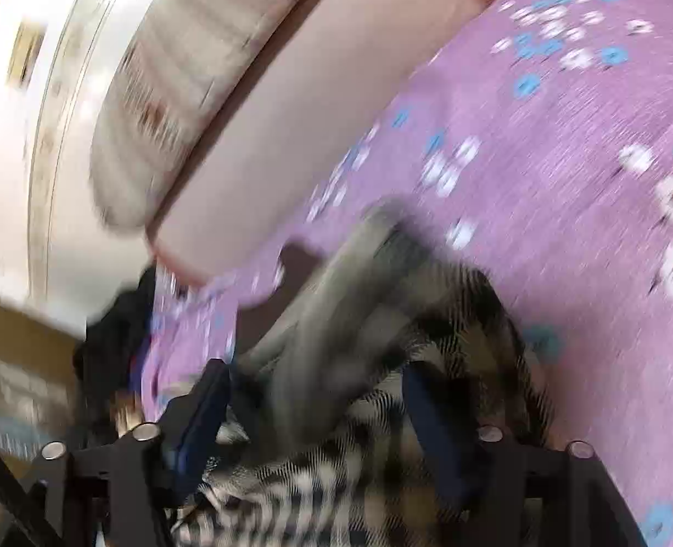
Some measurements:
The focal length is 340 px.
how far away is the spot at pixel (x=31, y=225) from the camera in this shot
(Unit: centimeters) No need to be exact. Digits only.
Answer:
78
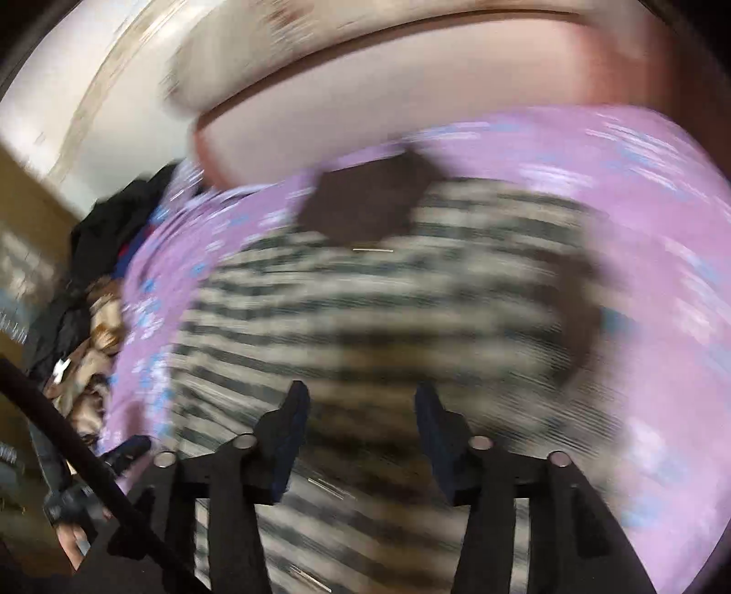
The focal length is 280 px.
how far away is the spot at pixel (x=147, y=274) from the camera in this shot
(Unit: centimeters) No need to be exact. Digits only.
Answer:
45
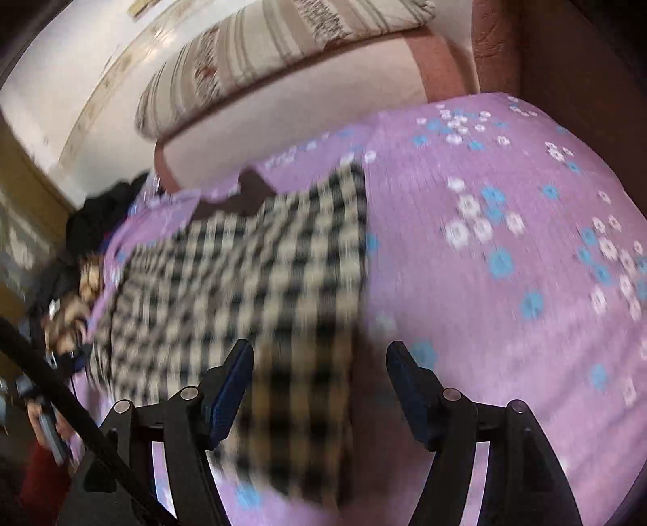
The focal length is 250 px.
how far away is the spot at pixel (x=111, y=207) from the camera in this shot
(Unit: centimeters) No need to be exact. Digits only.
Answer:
65
